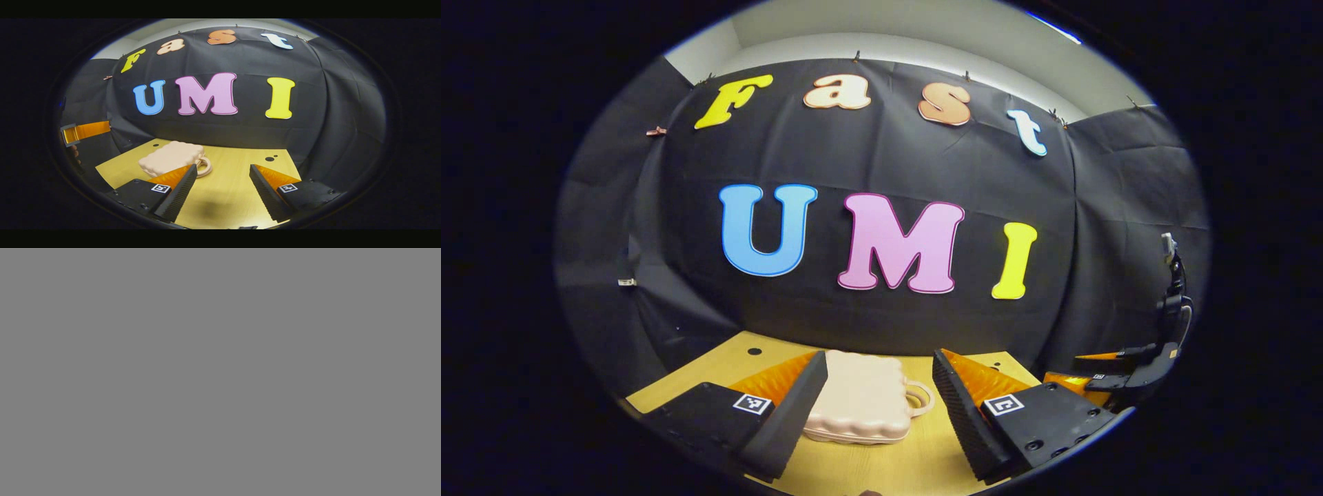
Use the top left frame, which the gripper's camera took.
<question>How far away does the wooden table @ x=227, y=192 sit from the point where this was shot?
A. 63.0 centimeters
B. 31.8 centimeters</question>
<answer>B</answer>
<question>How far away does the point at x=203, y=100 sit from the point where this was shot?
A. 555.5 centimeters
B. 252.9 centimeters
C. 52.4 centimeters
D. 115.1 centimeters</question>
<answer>C</answer>
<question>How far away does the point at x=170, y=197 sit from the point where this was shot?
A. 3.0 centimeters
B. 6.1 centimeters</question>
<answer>B</answer>
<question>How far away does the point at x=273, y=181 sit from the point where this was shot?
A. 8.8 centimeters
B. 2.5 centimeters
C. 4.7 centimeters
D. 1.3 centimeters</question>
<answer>A</answer>
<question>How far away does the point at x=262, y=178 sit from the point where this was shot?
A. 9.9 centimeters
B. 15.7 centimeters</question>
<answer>A</answer>
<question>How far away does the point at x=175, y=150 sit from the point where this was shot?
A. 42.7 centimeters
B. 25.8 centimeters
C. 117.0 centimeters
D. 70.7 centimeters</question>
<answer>A</answer>
